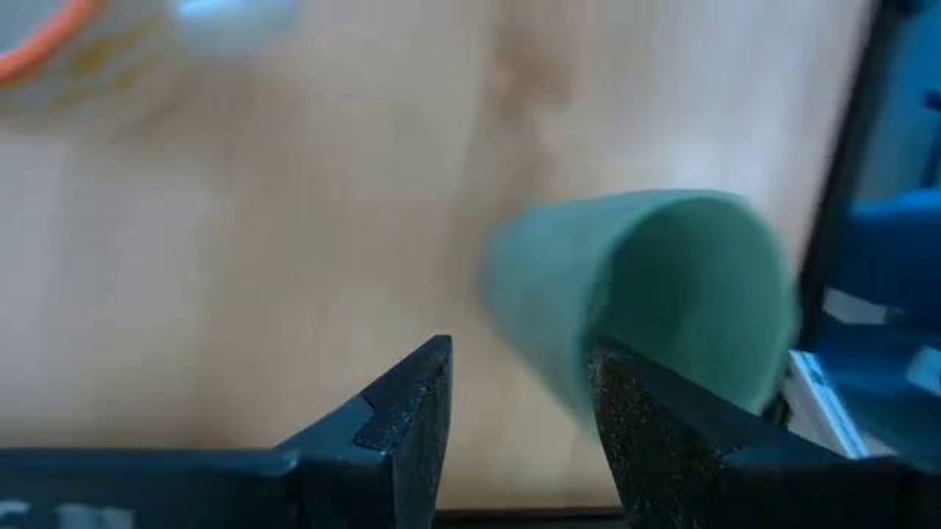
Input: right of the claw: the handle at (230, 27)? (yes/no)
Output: no
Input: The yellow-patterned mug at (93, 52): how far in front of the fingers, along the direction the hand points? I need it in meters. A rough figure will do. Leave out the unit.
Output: 0.08
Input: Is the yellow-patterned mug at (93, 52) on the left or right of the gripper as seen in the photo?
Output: left
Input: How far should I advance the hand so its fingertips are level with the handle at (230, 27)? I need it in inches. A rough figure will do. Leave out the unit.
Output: 4
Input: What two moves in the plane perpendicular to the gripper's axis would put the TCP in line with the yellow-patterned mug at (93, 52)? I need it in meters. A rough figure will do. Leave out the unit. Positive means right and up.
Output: [-0.14, 0.07]
